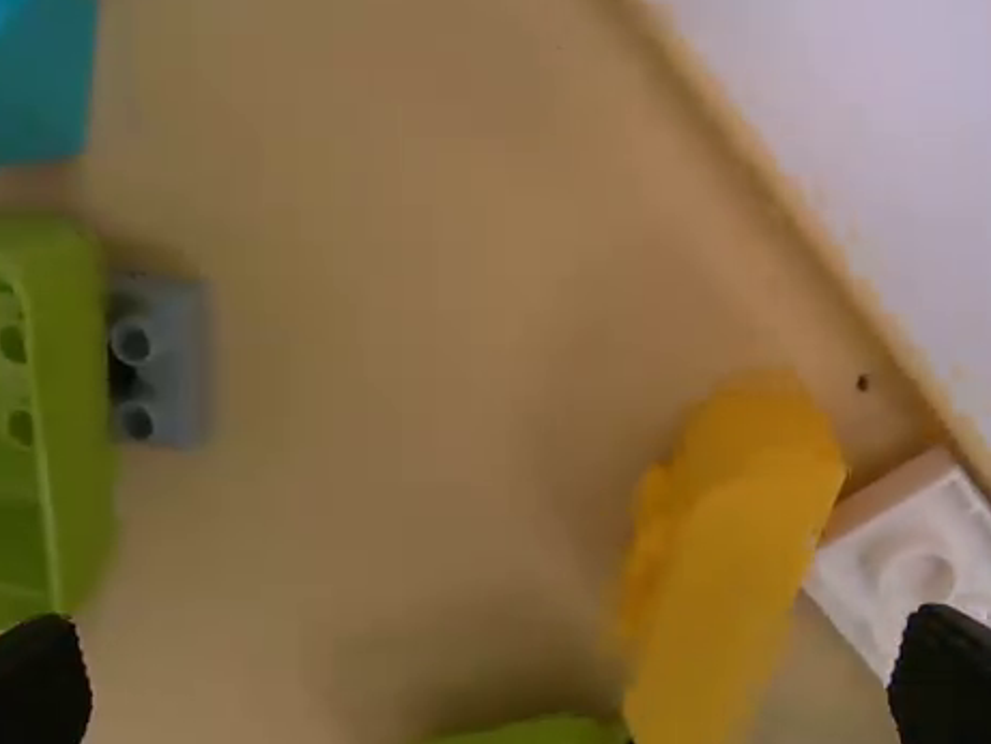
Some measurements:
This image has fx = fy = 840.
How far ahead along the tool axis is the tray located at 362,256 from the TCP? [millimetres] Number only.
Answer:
77
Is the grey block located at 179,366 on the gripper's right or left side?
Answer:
left
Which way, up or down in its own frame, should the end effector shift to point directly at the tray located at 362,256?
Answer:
up
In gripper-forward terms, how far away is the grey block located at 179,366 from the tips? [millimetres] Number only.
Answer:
75
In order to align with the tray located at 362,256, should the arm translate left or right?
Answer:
left
